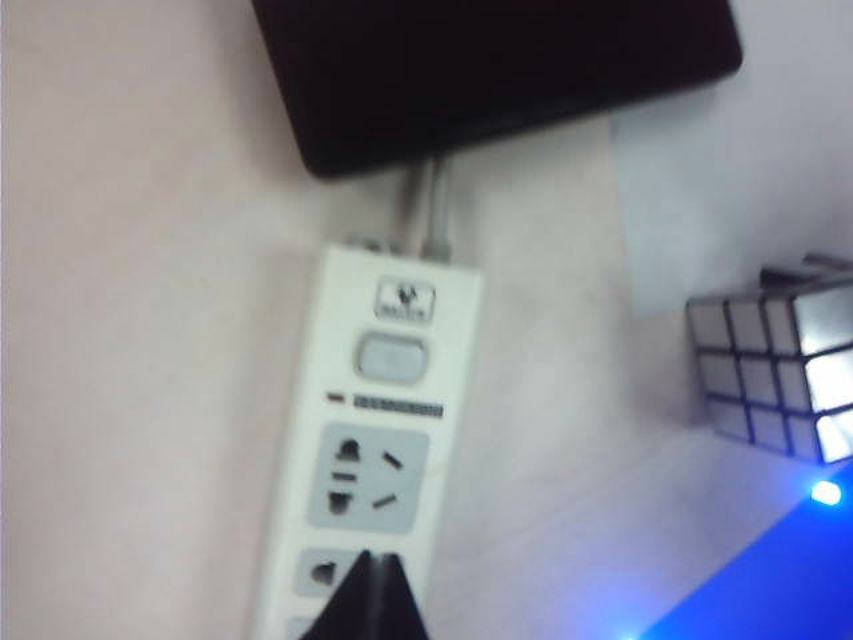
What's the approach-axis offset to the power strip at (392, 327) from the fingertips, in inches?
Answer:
Around 4.1in.
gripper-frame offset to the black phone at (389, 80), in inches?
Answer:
0.3in to the left, 2.1in up, 5.7in forward.
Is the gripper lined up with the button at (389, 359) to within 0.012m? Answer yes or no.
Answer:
No.
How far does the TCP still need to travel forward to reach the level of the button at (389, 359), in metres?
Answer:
Around 0.099m.
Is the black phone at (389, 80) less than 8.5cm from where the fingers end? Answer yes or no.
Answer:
No.
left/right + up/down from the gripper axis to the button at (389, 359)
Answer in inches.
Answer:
0.3in to the left, 1.0in down.
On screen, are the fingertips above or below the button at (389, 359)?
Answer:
Below.
